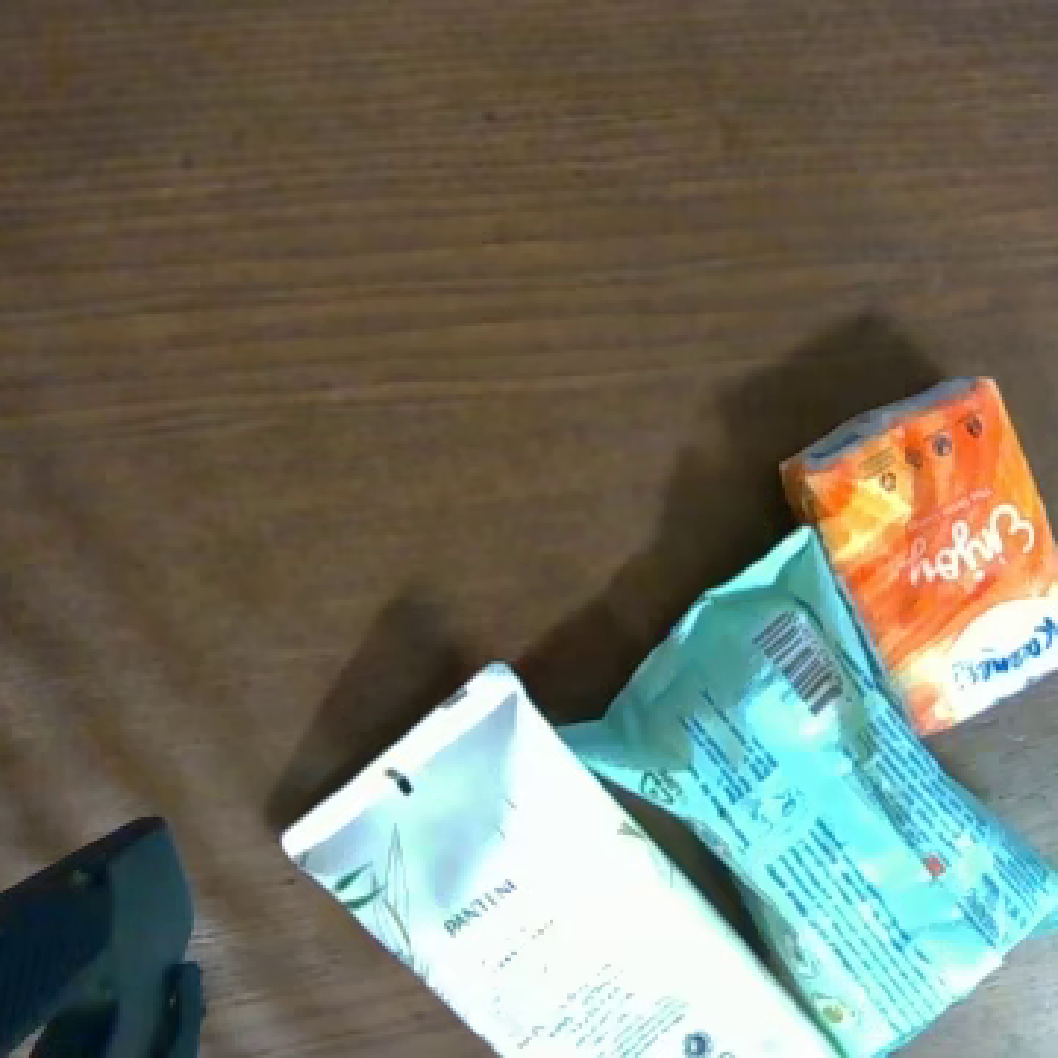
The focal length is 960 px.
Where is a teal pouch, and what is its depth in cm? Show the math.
Pixel: (750, 733)
Opposite edges: (681, 624), (961, 998)
Size in pixels = sqrt((961 - 681)**2 + (998 - 624)**2) = 467 px
Real size ~ 11.2 cm
Depth = focal length * real size / size in pixels = 960 * 11.2 / 467 = 23.0 cm
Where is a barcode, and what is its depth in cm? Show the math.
Pixel: (792, 645)
Opposite edges: (771, 621), (835, 701)
Size in pixels = sqrt((835 - 771)**2 + (701 - 621)**2) = 102 px
Real size ~ 2.4 cm
Depth = focal length * real size / size in pixels = 960 * 2.4 / 102 = 22.6 cm
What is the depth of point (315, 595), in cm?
22.9
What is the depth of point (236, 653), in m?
0.228
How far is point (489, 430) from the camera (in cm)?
22.9
